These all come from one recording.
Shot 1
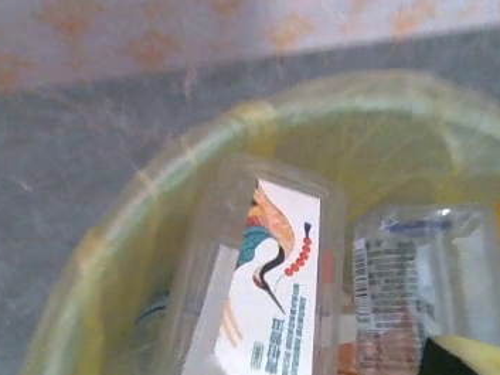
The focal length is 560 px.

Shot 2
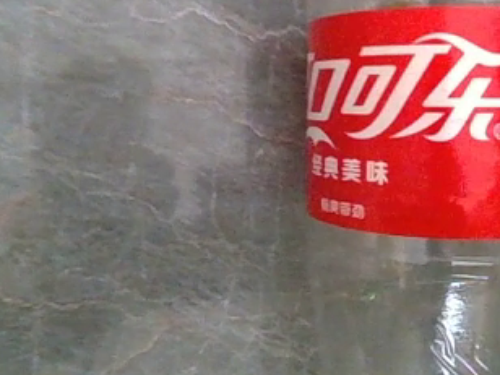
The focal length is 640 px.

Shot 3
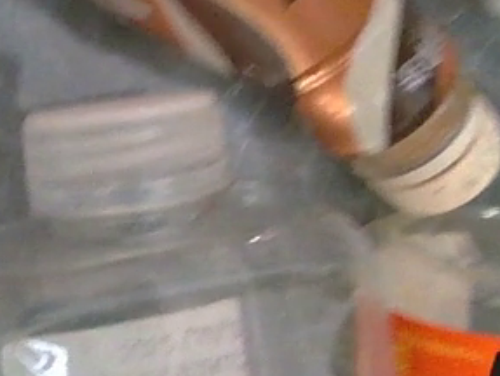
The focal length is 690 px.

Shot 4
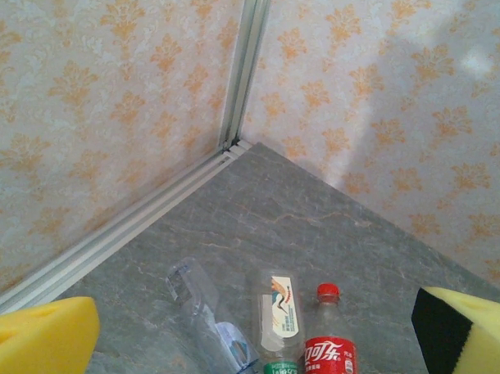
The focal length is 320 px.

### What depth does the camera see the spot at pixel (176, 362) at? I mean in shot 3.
roughly 0.127 meters

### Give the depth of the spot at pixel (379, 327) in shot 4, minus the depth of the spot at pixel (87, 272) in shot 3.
0.343 meters

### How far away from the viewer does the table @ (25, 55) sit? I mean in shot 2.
roughly 0.157 meters

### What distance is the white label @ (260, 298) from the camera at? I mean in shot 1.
roughly 0.186 meters

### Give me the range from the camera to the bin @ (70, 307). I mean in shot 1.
roughly 0.179 meters

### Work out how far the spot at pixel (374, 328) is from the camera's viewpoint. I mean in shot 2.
roughly 0.143 meters

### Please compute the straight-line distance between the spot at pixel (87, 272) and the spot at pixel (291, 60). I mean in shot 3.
roughly 0.057 meters

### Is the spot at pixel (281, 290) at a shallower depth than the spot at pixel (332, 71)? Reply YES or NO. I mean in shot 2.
NO

